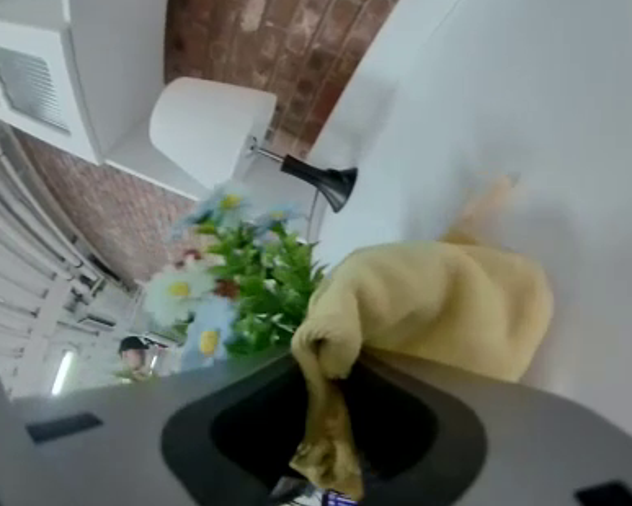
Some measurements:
the spot at (366, 119) observed depth = 48.3 centimetres
d(the spot at (196, 66), the spot at (366, 119)) = 46.6 centimetres
the spot at (485, 172) depth estimate = 15.8 centimetres
the spot at (201, 67) / the spot at (485, 172) distance = 68.9 centimetres
depth at the spot at (417, 232) = 22.3 centimetres
farther from viewpoint the spot at (500, 175) vs the spot at (322, 85) = the spot at (322, 85)
true distance the spot at (500, 175) to the spot at (322, 85) = 51.8 centimetres
